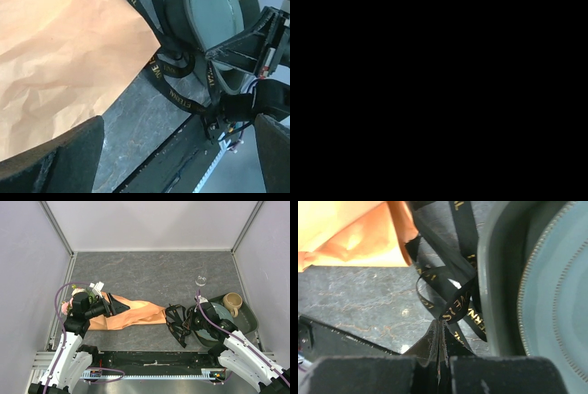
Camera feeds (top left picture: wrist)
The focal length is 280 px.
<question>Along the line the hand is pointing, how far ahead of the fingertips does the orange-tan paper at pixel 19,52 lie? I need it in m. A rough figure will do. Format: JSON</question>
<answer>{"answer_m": 0.08}</answer>
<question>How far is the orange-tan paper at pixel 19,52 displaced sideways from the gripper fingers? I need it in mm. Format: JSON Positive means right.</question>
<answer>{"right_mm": -130}</answer>
